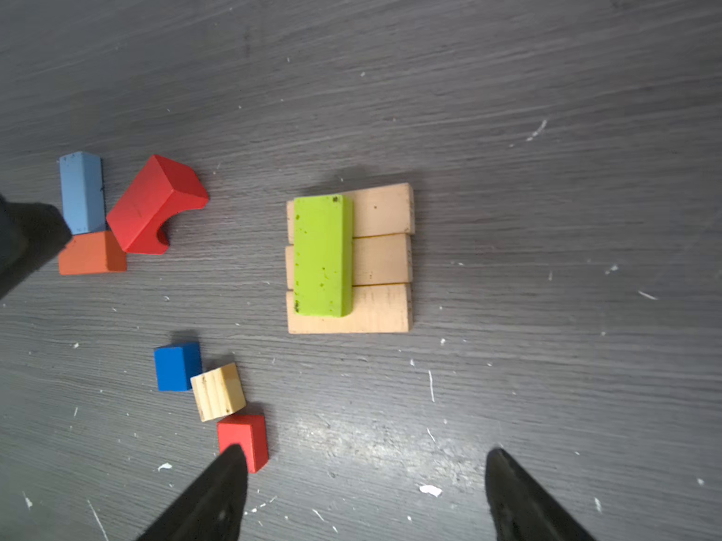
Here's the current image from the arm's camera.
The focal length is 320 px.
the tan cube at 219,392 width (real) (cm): 3.3
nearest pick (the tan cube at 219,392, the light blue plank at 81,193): tan cube
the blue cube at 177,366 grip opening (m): 0.033
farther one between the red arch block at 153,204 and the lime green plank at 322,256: red arch block
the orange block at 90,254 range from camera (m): 0.249
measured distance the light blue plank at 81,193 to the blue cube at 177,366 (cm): 15.4
